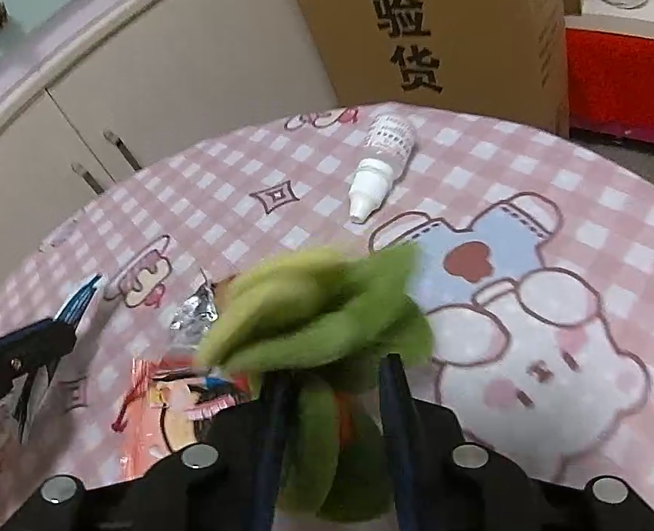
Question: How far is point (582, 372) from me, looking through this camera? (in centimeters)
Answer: 14.2 centimeters

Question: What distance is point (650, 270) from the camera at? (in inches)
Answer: 6.0 inches

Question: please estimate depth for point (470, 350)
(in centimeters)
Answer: 16.4 centimeters

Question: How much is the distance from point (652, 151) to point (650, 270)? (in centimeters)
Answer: 117.1 centimeters

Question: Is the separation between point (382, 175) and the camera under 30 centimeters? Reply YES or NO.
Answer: YES

